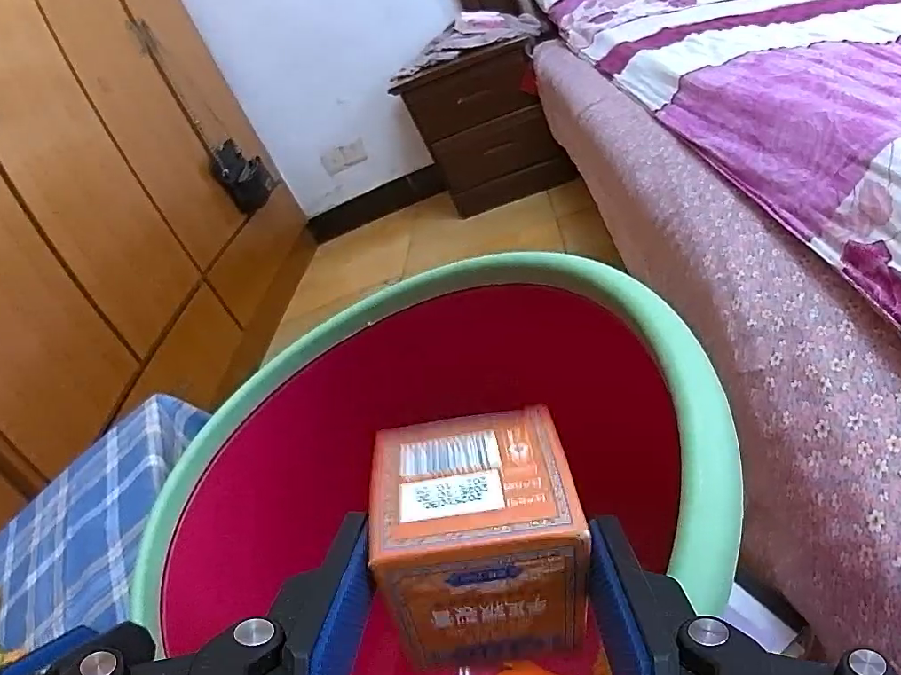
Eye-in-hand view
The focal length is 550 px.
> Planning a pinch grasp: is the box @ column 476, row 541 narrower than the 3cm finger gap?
no
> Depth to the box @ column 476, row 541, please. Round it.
approx. 0.10m
